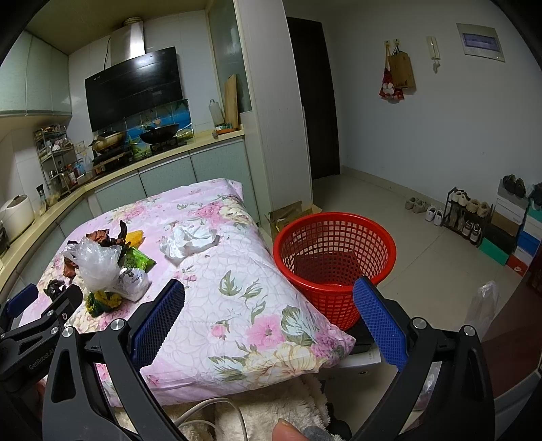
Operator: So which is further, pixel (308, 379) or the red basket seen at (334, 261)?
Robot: the red basket seen at (334, 261)
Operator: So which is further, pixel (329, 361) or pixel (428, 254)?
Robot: pixel (428, 254)
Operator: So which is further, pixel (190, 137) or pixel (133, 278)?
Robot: pixel (190, 137)
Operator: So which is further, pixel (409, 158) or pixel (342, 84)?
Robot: pixel (342, 84)
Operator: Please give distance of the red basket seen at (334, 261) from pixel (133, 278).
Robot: 0.402 m
